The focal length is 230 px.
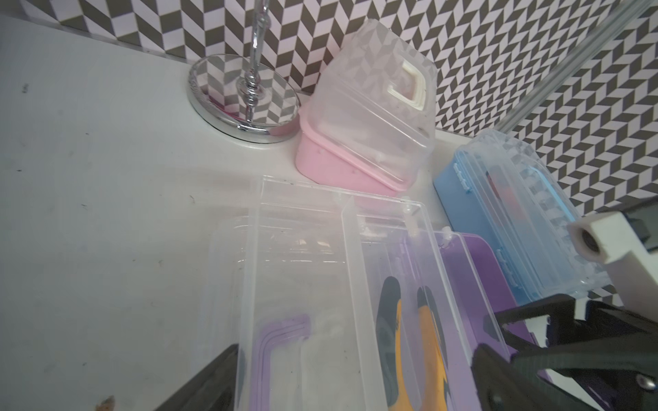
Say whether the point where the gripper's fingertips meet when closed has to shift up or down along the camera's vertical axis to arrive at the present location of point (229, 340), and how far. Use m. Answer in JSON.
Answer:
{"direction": "down", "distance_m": 0.051}

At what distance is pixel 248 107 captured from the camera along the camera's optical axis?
32.0cm

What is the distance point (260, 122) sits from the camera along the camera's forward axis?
318mm

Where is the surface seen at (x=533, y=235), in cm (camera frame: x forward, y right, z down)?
(31.7, 26.1, 2.5)

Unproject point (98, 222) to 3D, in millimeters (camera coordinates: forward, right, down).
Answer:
(202, -215, 6)

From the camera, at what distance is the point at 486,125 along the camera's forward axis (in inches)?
27.46

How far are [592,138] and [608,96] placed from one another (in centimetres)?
8.7

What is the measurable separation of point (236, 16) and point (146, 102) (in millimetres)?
169

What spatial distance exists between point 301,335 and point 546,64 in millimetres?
791

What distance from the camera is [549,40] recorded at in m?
0.514

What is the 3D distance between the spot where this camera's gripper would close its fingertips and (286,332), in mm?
136

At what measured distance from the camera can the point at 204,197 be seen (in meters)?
0.254

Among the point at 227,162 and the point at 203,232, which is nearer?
the point at 203,232

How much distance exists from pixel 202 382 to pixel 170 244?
18.6 cm

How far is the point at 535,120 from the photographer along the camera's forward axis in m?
0.646

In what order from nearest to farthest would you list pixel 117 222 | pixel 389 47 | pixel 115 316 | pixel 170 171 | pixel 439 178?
pixel 115 316, pixel 117 222, pixel 170 171, pixel 389 47, pixel 439 178

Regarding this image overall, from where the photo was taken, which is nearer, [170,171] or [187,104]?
[170,171]

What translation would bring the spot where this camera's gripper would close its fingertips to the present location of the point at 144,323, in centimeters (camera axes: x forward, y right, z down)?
(8.6, -15.7, 3.0)

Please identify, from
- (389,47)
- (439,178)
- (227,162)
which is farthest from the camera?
(439,178)

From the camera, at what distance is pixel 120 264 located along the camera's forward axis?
7.64 inches

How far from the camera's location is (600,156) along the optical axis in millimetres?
536

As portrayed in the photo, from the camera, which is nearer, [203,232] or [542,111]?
[203,232]

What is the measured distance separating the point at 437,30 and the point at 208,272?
1.719 feet

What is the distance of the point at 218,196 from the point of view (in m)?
0.261

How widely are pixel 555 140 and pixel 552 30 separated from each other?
0.800 feet

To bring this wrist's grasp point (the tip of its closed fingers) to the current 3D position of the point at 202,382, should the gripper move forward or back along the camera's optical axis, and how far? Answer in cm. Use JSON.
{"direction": "back", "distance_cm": 2.1}

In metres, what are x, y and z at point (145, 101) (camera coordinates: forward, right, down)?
(0.284, -0.244, -0.132)
